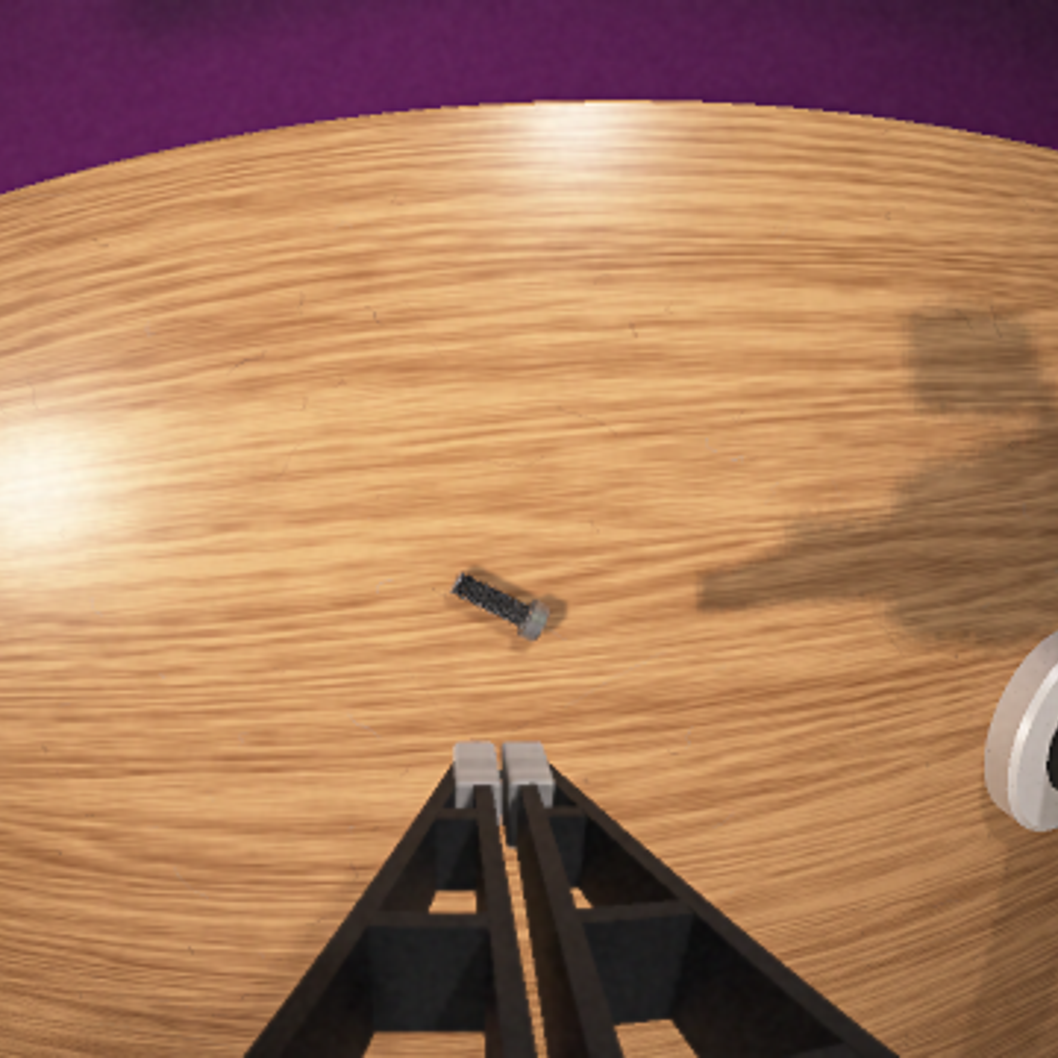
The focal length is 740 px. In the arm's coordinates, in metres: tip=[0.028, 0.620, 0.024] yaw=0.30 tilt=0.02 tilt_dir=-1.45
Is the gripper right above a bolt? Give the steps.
Bolt: pixel (504, 606)
Going straight down, the gripper lands at: (473, 616)
Error right in the image ≈ 0.009 m
Error up in the image ≈ 0.006 m
Image right, in the arm's axes = (cos(yaw), sin(yaw)) = (cos(0.30), sin(0.30)) = (0.955, 0.296)
Image up, in the arm's axes = (-sin(yaw), cos(yaw)) = (-0.296, 0.955)
Move = error right · image right + error up · image up = 0.009 · (0.955, 0.296) + 0.006 · (-0.296, 0.955) = (0.007, 0.008) m
Goal = tip + move = (0.028, 0.620) + (0.007, 0.008) = (0.035, 0.628) m
Length of the move = √(0.007² + 0.008²) = 0.011 m
Lined up (within 0.02 m)? 0.011 < 0.02, so yes
